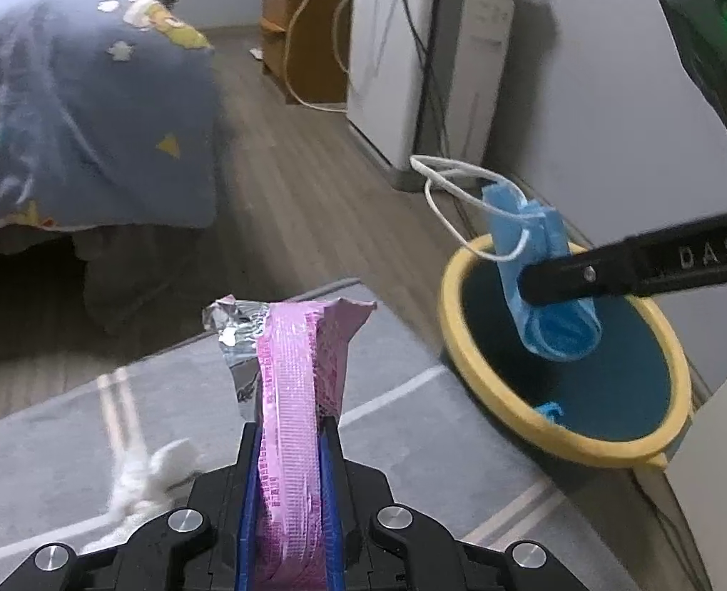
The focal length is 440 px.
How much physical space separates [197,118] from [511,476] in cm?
50.2

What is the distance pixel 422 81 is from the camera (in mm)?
839

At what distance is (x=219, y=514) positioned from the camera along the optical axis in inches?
3.07

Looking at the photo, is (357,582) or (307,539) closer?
(357,582)

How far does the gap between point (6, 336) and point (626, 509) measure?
100.5 cm

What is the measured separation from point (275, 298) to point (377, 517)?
2.093 feet

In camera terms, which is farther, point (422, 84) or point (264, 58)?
point (264, 58)

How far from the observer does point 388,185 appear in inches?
40.67

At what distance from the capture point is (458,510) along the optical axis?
0.827ft

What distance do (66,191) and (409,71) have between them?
703mm

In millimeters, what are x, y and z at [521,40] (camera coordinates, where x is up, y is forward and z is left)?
(591, 854, -390)

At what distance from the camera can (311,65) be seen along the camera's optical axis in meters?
1.329

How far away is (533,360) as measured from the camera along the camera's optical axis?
1.733 feet

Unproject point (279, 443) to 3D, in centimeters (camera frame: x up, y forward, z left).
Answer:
(-3.7, 10.3, 2.0)

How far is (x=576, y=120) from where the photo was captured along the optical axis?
0.793 m

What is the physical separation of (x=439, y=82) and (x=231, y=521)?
93.7 cm

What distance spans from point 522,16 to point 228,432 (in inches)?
40.91

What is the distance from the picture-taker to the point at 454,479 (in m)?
0.269

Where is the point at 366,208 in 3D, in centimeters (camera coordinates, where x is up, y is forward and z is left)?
(18.9, 94.1, -0.9)

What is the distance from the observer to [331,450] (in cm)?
10.1

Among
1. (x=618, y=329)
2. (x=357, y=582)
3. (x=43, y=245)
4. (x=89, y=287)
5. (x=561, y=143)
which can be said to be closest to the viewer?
(x=357, y=582)

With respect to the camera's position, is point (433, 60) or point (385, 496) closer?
point (385, 496)

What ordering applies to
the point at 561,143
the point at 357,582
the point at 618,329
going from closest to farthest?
1. the point at 357,582
2. the point at 618,329
3. the point at 561,143
